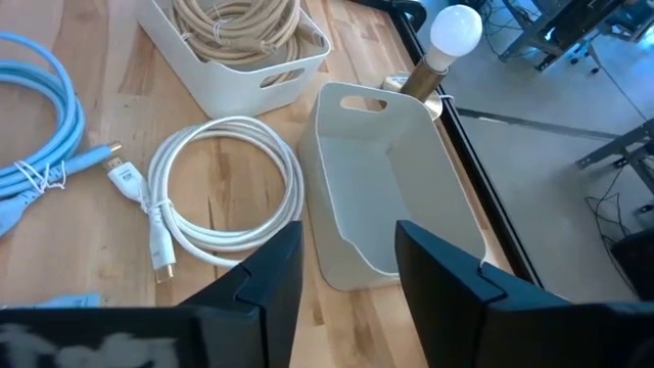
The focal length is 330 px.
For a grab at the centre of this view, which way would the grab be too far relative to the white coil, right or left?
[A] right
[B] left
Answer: A
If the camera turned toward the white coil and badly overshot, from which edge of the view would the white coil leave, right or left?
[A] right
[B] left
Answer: A
